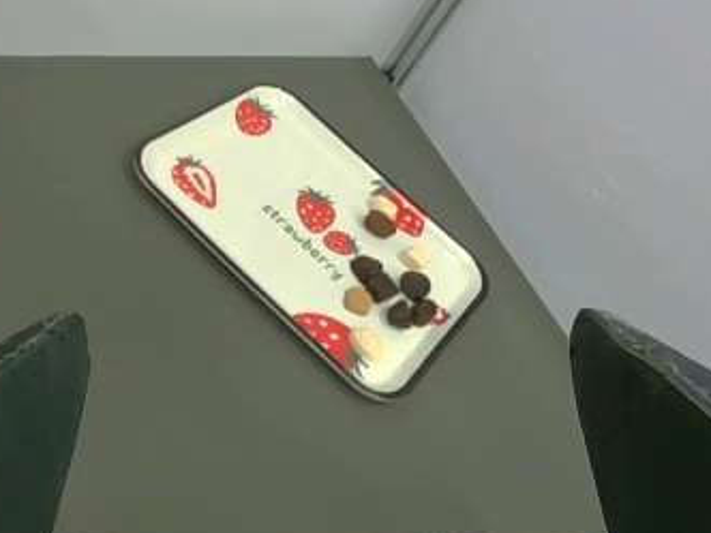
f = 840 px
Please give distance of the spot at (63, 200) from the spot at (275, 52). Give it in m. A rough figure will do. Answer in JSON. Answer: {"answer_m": 0.39}
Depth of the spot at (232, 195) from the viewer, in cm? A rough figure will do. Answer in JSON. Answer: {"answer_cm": 85}
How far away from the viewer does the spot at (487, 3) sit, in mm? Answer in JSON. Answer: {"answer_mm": 1055}
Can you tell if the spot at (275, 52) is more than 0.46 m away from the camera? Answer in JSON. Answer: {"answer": true}
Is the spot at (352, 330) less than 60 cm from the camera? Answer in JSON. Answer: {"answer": false}
